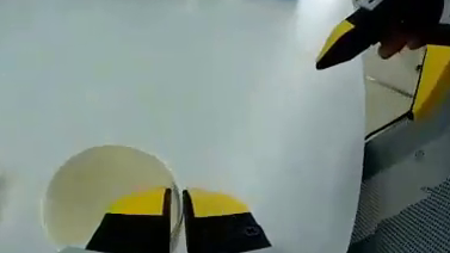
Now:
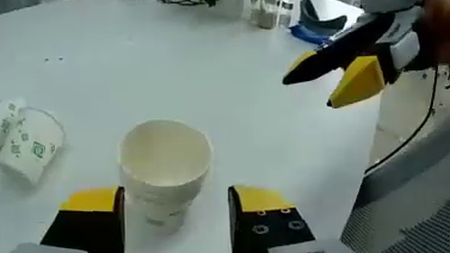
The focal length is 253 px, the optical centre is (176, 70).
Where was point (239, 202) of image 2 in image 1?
on the gripper
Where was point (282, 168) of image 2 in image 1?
[271, 157]
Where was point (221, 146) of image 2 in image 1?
[191, 141]
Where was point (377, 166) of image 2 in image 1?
[380, 131]
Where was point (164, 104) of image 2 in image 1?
[112, 96]
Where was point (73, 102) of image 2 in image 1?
[8, 113]
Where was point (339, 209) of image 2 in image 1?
[346, 195]
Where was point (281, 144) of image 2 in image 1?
[264, 125]
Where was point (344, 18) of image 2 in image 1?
out of view
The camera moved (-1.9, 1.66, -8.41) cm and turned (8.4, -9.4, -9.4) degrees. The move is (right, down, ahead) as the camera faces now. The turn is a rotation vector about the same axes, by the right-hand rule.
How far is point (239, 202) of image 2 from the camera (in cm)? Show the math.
Same point in image 1: it moves with the camera, so can't triangulate
Depth by eye ~ 9.0 cm
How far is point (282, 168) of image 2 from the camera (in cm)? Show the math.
Same point in image 1: (271, 157)
Lens distortion: too large to triangulate
Depth by eye ~ 29.6 cm
